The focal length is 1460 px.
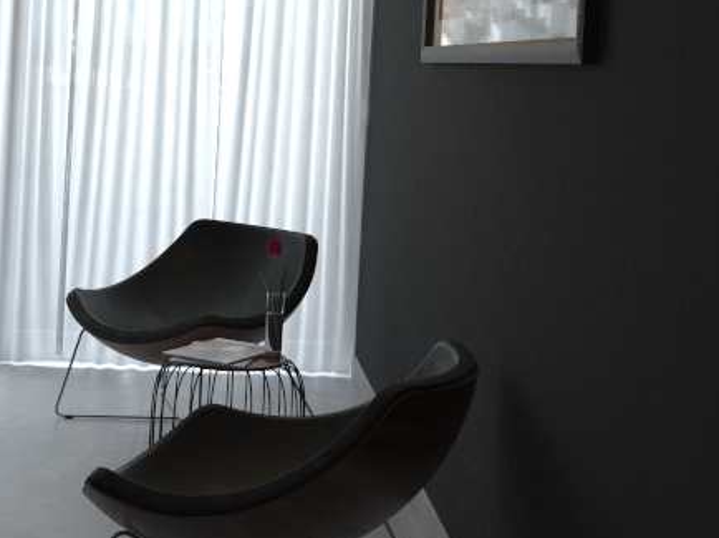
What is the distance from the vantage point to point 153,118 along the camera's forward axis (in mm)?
6063

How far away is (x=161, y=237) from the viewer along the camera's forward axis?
6.15 m

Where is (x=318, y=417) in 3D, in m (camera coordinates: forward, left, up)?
(3.61, 0.10, -0.36)

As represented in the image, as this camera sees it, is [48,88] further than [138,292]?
Yes

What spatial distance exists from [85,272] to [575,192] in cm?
374

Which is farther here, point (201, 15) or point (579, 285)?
point (201, 15)

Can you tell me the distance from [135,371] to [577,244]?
12.1 feet

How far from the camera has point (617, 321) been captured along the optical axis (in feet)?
8.03

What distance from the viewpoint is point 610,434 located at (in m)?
2.47

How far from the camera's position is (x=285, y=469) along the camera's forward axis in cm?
353

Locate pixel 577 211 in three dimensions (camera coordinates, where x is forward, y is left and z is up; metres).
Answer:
(2.72, -0.40, 0.11)

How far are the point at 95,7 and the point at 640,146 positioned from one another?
158 inches

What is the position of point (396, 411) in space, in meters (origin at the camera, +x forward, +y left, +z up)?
(2.88, -0.07, -0.27)

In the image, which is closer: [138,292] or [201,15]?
[138,292]

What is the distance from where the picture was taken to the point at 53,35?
597cm

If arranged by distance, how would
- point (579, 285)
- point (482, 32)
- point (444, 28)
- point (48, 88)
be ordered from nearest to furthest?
point (579, 285) < point (482, 32) < point (444, 28) < point (48, 88)

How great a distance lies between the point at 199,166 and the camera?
612 centimetres

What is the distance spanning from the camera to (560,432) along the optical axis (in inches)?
110

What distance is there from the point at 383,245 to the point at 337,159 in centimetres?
76

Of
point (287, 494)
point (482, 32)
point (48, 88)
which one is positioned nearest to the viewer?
point (287, 494)

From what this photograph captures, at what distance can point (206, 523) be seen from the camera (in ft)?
9.57

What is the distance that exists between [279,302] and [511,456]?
1252 mm

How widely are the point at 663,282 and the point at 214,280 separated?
3.52m
